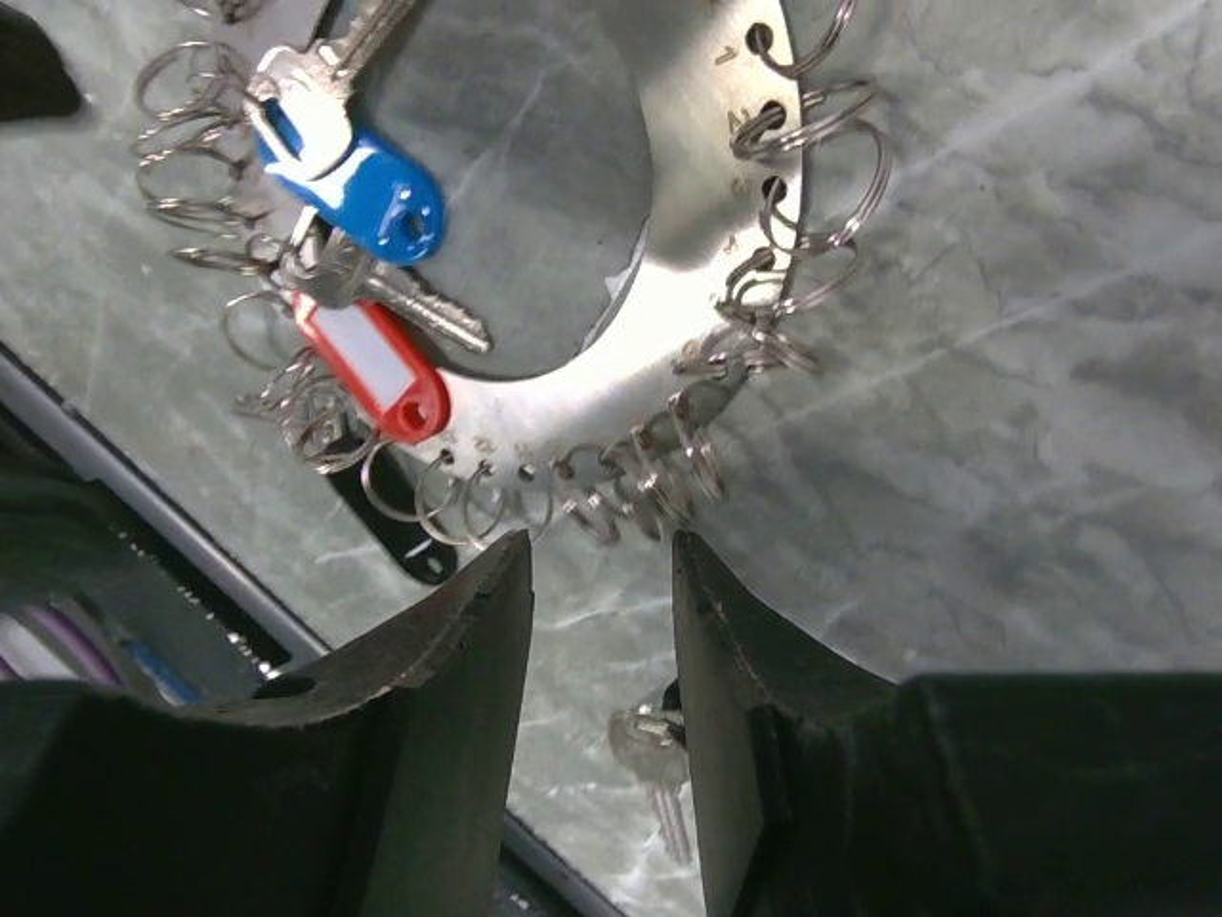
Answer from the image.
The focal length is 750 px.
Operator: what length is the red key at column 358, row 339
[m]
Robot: 0.037 m.
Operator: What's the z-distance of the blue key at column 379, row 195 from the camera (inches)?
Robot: 6.3 in.
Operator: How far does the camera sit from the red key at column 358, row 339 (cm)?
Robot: 17.8 cm.
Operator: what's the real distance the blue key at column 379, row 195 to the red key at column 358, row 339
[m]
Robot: 0.035 m.
